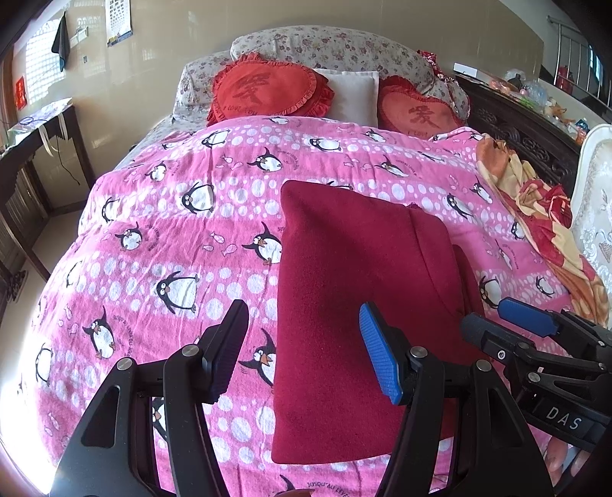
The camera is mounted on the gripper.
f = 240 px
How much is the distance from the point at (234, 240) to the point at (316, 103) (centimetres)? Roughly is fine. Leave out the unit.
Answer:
57
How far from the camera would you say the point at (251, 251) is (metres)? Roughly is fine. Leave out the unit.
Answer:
0.28
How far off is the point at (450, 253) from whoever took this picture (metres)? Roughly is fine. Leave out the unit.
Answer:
0.19
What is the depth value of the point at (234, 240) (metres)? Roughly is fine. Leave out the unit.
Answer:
0.29
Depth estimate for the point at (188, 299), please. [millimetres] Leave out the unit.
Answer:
230
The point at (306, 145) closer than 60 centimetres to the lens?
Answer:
yes
